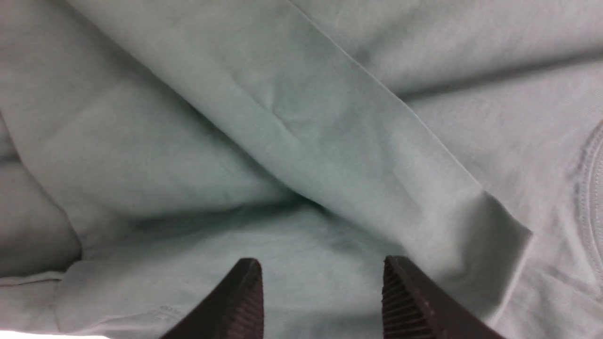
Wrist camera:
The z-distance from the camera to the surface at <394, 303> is 9.0 centimetres.
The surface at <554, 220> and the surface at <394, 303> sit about 19.2 centimetres from each other.
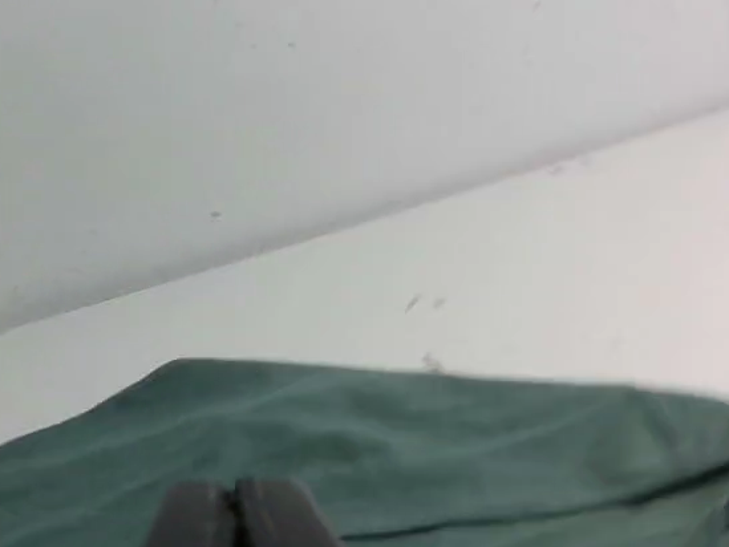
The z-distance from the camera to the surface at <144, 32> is 73.0 centimetres.
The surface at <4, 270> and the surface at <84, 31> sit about 17.7 centimetres from each other.
